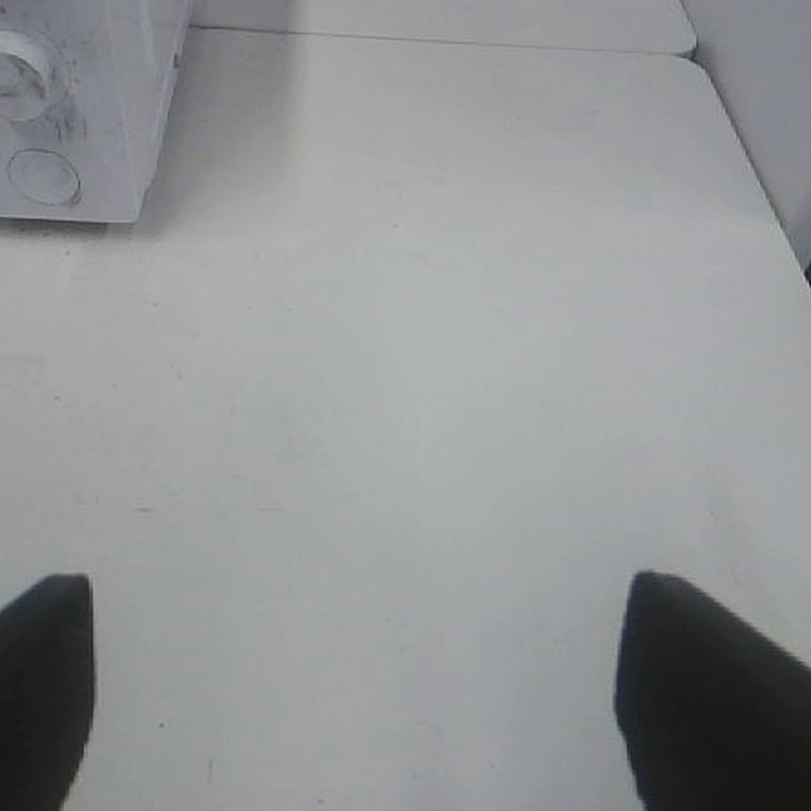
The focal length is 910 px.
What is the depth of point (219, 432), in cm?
44.2
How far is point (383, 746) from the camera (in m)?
0.353
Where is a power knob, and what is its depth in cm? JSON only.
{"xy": [15, 68], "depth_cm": 41.7}
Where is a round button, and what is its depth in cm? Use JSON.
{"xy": [42, 174], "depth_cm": 48.2}
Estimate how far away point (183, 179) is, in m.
0.563
